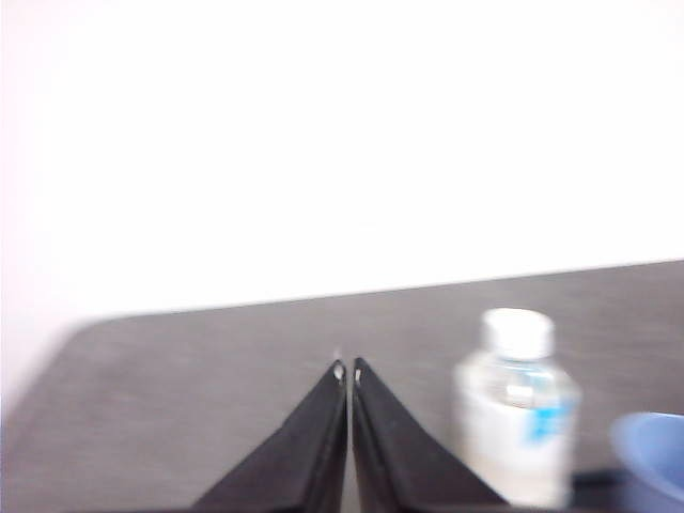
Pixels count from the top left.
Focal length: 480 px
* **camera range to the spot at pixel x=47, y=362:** 658 millimetres
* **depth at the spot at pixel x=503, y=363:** 304 millimetres
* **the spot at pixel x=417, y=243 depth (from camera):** 784 millimetres
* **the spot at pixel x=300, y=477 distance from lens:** 73 millimetres
